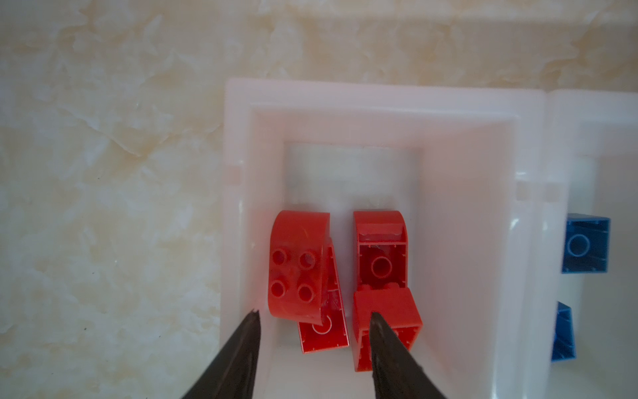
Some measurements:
Camera-to-red bricks at (297, 272) range in m? Answer: Maybe 0.124 m.
Tell me the distance between pixel (473, 138) and pixel (374, 102). Report lengths in m. Answer: It comes to 0.055 m.
Check whether the distance from the camera to the square red brick at (397, 313) exceeds 0.05 m. Answer yes or no. Answer: yes
Give the 3D distance separating the red bricks at (297, 272) and the square red brick at (397, 313). Report lengths in m. Answer: Roughly 0.057 m.
Verify: pixel (374, 102) has smaller depth from the camera than pixel (237, 66). Answer yes or no. Answer: yes
